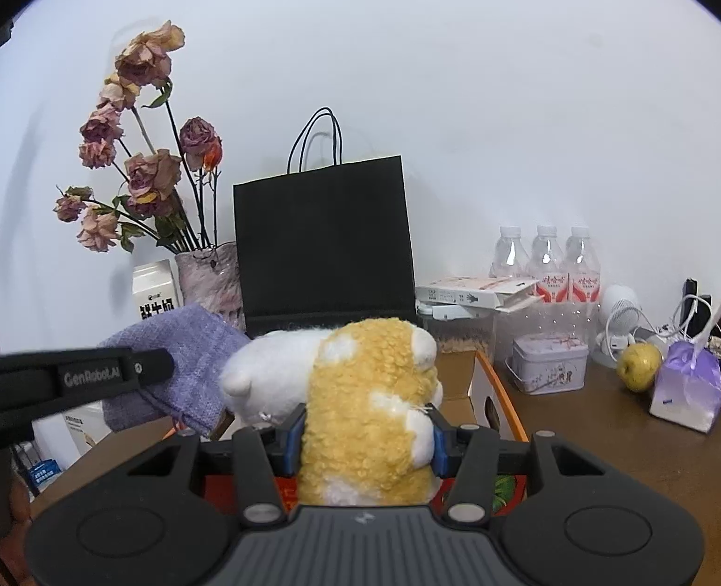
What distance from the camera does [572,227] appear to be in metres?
0.477

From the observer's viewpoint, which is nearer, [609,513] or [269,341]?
[609,513]

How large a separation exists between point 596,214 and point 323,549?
0.620 meters

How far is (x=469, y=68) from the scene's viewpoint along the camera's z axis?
1.540 feet

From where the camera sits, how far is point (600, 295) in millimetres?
478

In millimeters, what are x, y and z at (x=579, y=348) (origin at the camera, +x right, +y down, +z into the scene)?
(303, 70, 408)

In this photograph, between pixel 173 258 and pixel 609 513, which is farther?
pixel 173 258

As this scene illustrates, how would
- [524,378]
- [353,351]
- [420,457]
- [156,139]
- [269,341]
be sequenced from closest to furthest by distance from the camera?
[420,457]
[353,351]
[269,341]
[524,378]
[156,139]

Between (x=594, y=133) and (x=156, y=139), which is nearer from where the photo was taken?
(x=594, y=133)

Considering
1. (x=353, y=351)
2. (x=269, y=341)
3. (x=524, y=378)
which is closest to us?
(x=353, y=351)

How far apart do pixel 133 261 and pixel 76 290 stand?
0.272 m

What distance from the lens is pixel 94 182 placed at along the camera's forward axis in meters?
0.632

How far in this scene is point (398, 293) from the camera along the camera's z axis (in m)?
0.449

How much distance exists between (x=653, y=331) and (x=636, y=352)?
134 mm

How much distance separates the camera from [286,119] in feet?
1.770

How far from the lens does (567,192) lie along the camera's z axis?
484mm

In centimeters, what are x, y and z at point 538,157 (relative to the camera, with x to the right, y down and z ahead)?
(28.4, -22.7, 48.2)

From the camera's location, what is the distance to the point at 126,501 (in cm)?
4.6

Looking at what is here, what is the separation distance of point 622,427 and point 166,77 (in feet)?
2.215

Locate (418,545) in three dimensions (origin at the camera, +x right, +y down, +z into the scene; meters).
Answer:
(0.009, 0.040, 0.044)

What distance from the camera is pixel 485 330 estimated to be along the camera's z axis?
1.493ft

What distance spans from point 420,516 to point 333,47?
65.2cm

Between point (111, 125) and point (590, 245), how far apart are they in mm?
728
